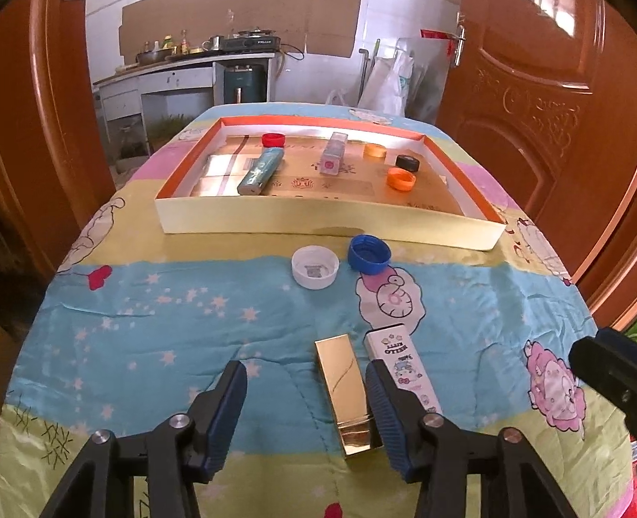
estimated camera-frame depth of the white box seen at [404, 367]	13.3 cm
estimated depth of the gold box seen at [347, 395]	11.7 cm
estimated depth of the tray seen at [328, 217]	20.6 cm
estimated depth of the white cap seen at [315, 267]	18.4 cm
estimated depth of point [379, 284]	18.6 cm
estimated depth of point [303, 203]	19.6 cm
